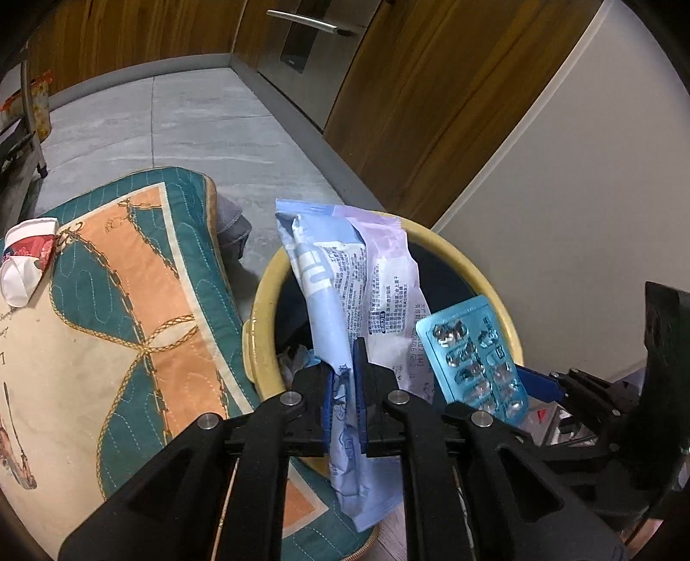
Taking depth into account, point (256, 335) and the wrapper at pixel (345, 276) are 7 cm apart.
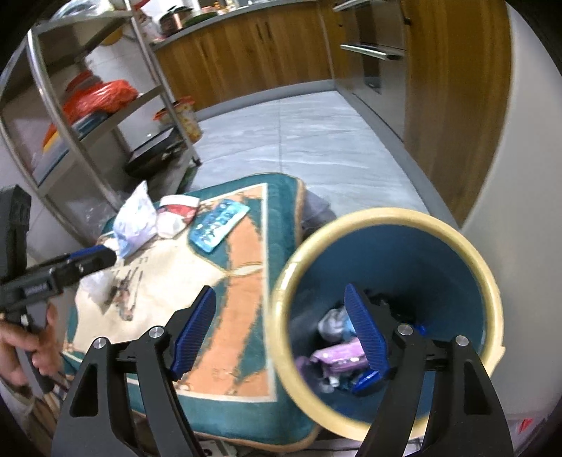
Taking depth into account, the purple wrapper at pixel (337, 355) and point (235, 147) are 103 cm apart.
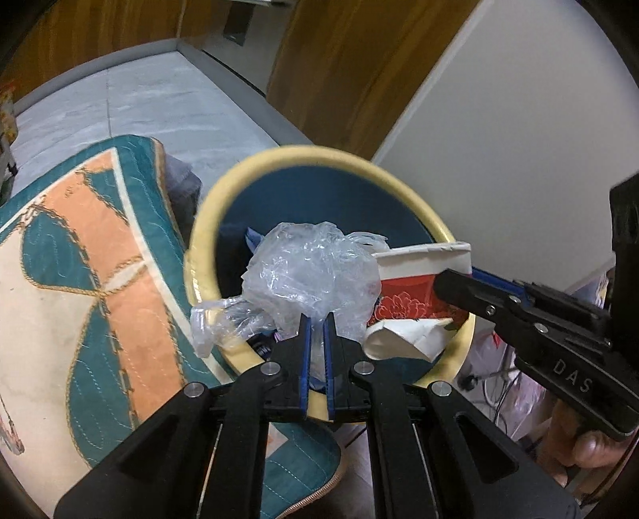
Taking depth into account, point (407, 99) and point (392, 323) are 38 cm apart.
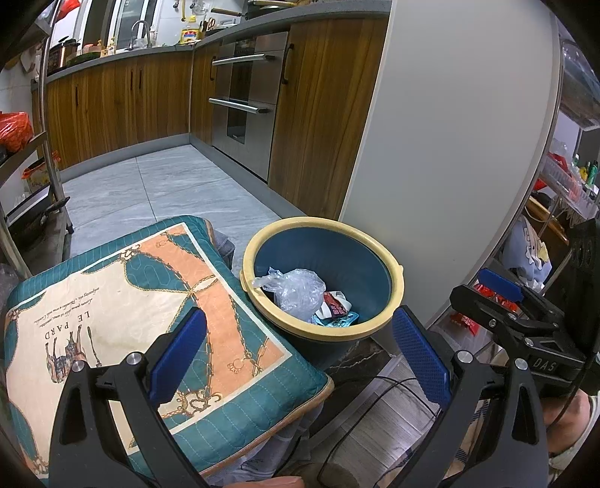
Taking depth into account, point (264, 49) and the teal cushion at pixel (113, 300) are 90 cm apart.
